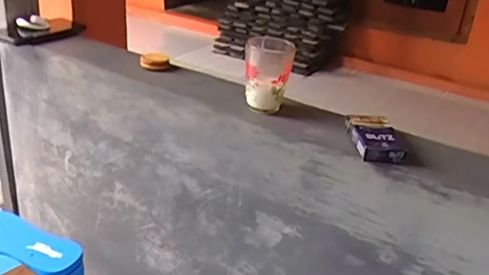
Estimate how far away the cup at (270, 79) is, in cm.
70.2
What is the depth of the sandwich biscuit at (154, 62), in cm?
81.9
